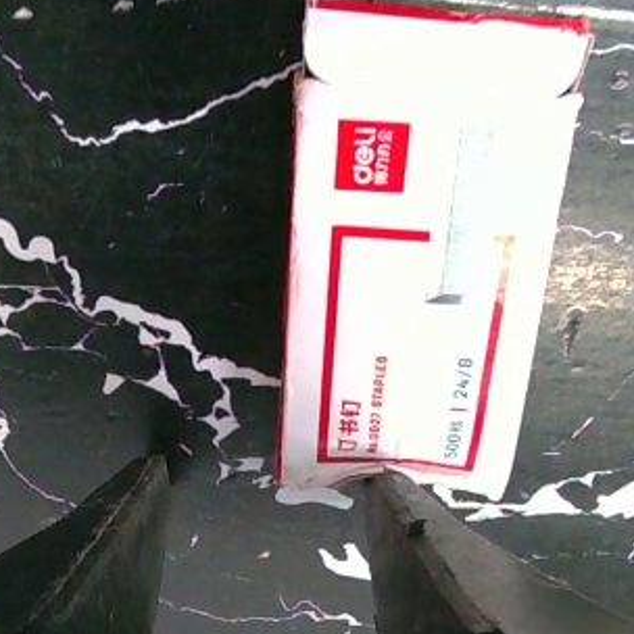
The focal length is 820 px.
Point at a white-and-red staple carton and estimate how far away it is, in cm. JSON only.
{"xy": [441, 242], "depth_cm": 12.0}
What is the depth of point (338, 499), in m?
0.155
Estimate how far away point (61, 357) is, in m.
0.145
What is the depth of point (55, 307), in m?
0.141
